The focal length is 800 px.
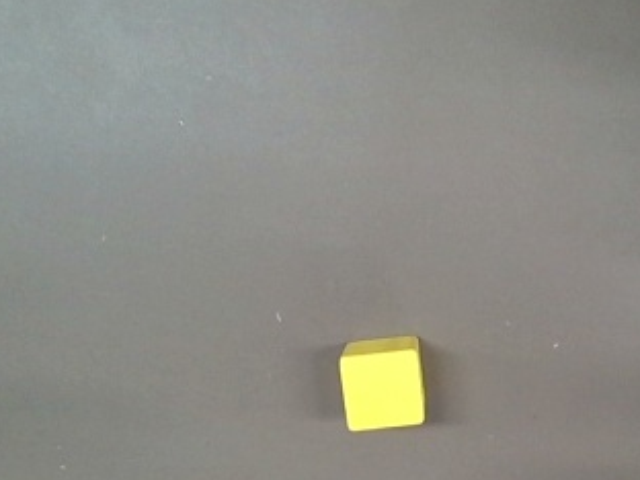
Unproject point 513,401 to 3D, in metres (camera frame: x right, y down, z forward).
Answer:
(0.135, 0.112, 0.535)

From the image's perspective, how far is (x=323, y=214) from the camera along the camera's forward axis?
544 mm

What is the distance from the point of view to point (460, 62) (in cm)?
51.9

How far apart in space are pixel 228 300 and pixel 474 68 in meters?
0.227

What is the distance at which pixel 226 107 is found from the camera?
548mm

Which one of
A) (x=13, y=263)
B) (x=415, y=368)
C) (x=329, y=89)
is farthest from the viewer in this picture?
(x=13, y=263)

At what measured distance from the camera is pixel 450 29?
20.41 inches

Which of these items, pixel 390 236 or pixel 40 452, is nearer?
pixel 390 236

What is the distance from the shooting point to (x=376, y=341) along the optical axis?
541mm

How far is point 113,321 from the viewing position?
0.577m

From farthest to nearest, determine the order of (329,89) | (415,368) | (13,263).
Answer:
(13,263) > (329,89) > (415,368)

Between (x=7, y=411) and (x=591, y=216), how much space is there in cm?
43.5

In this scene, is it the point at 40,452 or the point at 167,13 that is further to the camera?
the point at 40,452

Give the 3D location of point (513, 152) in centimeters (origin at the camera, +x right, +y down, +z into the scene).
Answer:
(12.8, -5.7, 51.9)

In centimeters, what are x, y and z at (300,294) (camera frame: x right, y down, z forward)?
(-1.2, 3.8, 55.2)

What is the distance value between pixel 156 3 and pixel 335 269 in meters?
0.206

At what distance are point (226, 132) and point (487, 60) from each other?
0.177m

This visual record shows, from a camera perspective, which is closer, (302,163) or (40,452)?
(302,163)

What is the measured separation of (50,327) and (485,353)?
0.999 feet

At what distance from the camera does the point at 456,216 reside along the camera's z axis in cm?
52.9

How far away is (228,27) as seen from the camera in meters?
0.543

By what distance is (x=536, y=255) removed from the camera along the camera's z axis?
1.714 ft

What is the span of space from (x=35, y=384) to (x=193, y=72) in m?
0.247
